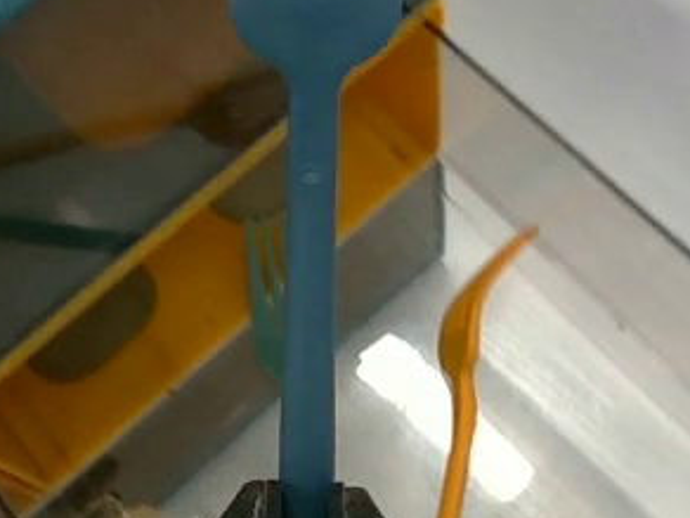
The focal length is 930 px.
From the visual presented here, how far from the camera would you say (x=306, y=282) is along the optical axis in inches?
5.41

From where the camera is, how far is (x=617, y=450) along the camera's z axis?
0.337 meters

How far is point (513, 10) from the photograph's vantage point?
0.424m

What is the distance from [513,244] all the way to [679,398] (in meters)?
0.085

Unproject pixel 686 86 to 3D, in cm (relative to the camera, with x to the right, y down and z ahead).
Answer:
(14.0, -7.0, 40.0)

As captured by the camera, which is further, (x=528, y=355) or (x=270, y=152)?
(x=528, y=355)

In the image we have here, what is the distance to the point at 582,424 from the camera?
1.124 ft

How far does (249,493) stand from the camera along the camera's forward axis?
134mm

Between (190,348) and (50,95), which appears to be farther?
(190,348)

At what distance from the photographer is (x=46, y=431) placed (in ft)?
0.892

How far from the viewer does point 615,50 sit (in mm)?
410

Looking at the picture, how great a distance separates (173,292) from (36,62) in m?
0.134

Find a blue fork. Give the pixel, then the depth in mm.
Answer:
[308,261], 137 mm

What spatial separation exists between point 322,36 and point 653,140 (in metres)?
0.293

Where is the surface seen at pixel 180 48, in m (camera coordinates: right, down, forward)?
(-0.032, -0.040, 0.184)

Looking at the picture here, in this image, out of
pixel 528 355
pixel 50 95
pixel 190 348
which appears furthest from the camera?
pixel 528 355

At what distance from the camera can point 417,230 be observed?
339mm

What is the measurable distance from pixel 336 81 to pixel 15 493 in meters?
0.177
